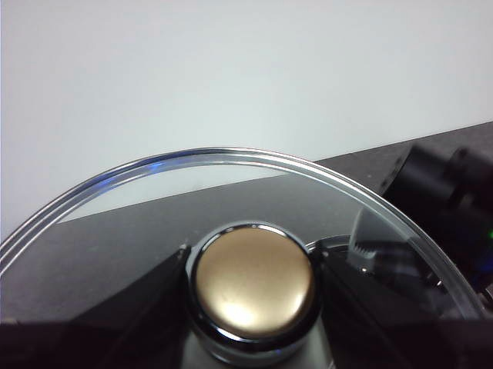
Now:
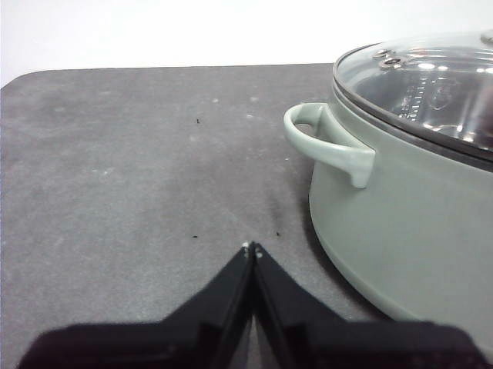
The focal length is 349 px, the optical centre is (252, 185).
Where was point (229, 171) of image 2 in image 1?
hidden
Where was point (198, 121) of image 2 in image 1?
hidden
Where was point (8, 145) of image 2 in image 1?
hidden
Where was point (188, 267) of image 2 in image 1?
out of view
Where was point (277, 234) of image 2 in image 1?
out of view
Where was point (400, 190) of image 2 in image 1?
out of view
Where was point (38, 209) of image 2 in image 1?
out of view
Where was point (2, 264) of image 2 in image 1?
out of view
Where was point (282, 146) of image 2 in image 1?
hidden
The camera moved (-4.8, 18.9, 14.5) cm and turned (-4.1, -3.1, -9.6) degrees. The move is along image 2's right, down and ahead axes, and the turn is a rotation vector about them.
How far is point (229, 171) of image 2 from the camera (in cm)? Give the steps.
Match in image 1: hidden, so can't triangulate
Depth by eye ≈ 39.9 cm
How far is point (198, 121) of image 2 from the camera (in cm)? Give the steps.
Match in image 1: hidden, so can't triangulate
Depth by eye ≈ 51.0 cm
